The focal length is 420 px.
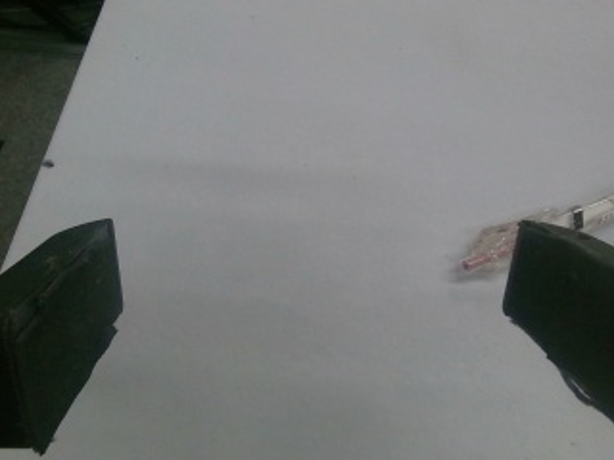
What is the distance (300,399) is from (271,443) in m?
0.015

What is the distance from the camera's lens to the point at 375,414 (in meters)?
0.132

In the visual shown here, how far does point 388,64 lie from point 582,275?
7.05 inches

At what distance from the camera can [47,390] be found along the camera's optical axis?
0.061 meters

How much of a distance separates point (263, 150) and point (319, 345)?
3.47 inches

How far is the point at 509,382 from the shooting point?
0.147 meters

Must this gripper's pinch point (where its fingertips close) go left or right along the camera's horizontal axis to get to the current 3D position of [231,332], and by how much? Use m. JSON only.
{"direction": "left", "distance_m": 0.025}

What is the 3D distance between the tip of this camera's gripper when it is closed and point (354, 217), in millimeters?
63

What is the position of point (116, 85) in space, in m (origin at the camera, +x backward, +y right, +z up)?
(-0.188, -0.090, 0.068)

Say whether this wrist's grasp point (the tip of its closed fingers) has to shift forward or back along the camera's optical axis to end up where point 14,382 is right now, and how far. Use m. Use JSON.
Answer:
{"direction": "back", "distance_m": 0.057}

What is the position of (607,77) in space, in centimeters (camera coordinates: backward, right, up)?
(-26.5, 17.9, 9.1)

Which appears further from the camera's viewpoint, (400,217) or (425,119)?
(425,119)

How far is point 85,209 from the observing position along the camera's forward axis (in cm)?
15.1

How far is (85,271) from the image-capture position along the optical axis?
0.072 metres

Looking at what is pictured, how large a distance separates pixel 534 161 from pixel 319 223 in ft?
0.385

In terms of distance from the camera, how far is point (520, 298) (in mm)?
97

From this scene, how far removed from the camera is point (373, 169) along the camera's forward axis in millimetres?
188

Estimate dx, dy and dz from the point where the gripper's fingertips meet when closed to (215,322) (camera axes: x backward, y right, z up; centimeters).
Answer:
(-2.6, -3.0, -2.9)

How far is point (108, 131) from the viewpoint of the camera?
17.3cm

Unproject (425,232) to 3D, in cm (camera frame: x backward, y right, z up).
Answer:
(-17.5, 4.8, -0.1)

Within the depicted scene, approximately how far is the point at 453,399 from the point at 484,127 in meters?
0.139

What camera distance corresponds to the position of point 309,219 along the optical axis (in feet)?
0.549

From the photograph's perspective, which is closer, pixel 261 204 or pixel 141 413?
pixel 141 413

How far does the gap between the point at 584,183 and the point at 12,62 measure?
136.9 centimetres

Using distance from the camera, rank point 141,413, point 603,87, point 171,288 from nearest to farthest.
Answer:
point 141,413
point 171,288
point 603,87

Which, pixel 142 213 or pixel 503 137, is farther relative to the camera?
pixel 503 137

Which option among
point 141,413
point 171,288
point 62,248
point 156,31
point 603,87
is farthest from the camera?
point 603,87
